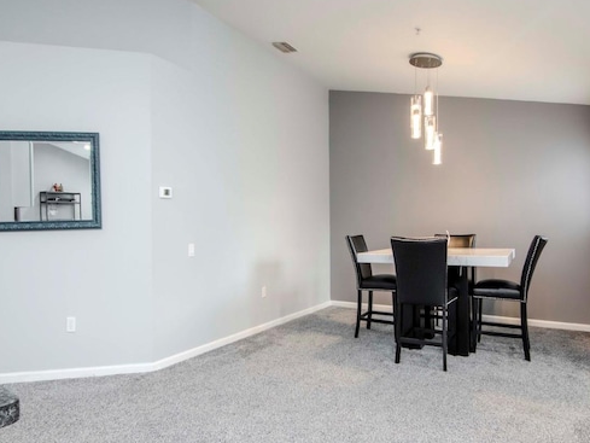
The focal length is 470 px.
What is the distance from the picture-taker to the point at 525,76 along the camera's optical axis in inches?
171

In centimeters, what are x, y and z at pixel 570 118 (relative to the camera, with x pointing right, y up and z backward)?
(286, 107, -497)

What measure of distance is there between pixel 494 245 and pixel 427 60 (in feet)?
7.42

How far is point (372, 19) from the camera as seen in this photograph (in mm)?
3648

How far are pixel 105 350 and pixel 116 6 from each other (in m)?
2.66

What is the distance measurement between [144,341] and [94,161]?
4.68ft

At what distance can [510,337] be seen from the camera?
4.32m

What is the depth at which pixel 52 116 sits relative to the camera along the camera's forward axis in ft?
11.4

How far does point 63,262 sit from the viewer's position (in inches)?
139

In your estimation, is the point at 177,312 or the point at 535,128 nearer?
the point at 177,312

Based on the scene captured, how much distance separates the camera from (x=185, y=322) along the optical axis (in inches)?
158

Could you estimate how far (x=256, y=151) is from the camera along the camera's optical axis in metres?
4.92

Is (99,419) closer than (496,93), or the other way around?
(99,419)

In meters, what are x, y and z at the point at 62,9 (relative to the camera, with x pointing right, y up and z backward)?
(-1.74, 1.58, -3.56)

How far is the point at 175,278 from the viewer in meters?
3.92

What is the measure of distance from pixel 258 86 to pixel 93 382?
10.4 feet

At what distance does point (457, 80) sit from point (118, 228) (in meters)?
3.54

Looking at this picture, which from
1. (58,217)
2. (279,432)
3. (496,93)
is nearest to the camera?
(279,432)

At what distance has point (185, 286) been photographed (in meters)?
4.01

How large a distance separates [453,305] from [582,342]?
4.69 ft

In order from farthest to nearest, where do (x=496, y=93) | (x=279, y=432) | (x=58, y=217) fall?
(x=496, y=93) > (x=58, y=217) > (x=279, y=432)

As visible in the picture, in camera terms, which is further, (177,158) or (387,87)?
(387,87)

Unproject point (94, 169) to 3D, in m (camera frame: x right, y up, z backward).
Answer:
(-1.50, 0.39, -3.56)
